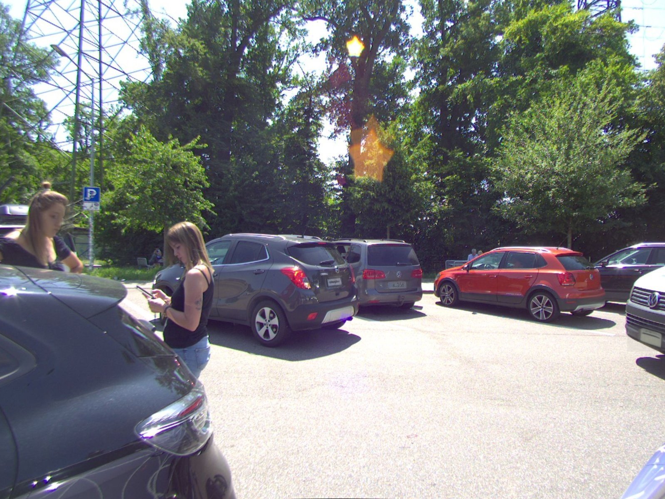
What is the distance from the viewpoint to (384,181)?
1783cm

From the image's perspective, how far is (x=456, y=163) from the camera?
84.1 ft

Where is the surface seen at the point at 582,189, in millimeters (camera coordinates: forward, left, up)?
(15537, -9549, 2201)

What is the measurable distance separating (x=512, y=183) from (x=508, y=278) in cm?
1062

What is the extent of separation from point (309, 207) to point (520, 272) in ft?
73.7

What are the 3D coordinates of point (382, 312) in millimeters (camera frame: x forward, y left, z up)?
(9204, -1114, -1346)

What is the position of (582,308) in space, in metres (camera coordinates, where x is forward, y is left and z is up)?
(7.95, -4.88, -1.10)

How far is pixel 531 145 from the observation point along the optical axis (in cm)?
1739

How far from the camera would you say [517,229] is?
77.2 feet

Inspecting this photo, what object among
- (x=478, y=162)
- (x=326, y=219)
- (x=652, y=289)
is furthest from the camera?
(x=326, y=219)

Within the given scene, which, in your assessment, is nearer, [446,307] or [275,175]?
[446,307]

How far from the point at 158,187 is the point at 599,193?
18335 mm

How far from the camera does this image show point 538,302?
27.5ft

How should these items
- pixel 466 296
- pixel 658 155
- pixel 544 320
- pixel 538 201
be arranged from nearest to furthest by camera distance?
1. pixel 544 320
2. pixel 466 296
3. pixel 538 201
4. pixel 658 155

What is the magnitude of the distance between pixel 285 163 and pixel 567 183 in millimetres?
18392

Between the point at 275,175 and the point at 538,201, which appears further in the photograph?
the point at 275,175

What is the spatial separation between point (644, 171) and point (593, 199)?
9135mm

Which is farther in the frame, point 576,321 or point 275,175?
point 275,175

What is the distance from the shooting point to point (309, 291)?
5955 mm

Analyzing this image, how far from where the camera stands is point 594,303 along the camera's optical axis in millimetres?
7980

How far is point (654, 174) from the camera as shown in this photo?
63.0ft

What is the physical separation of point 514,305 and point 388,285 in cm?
271

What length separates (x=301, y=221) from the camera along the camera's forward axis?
29.8 meters
